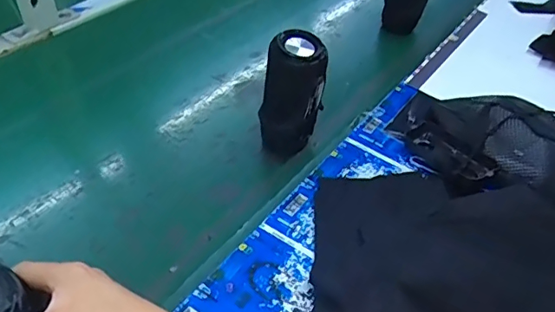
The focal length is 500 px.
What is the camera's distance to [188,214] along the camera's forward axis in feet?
1.787

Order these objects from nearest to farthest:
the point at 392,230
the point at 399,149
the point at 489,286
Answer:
1. the point at 489,286
2. the point at 392,230
3. the point at 399,149

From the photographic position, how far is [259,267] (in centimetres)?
48.6

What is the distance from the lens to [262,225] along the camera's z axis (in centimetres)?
52.4

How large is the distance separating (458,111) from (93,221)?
46.2cm

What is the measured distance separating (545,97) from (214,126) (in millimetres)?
618

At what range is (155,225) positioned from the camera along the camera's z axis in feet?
1.749

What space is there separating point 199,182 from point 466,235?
11.52 inches

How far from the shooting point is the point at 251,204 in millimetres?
544

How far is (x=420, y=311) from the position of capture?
0.406m

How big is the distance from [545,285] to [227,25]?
1.958ft

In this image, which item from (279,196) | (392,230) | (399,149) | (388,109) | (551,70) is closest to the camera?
(392,230)

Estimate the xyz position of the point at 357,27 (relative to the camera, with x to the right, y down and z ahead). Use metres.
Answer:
(0.133, -0.214, 0.833)

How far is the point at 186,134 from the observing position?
2.083 ft

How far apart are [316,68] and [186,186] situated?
19.8cm

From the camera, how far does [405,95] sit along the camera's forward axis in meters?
0.695

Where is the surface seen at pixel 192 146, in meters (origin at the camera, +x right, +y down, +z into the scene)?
(-0.105, -0.012, 0.623)

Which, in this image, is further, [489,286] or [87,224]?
[87,224]

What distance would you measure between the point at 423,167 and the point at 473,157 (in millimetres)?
58

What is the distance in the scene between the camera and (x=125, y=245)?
1.674ft

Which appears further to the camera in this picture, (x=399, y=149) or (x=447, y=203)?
(x=399, y=149)

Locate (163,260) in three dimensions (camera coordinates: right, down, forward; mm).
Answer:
(-113, 103, 497)

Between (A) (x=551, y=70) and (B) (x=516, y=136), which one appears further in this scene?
(A) (x=551, y=70)
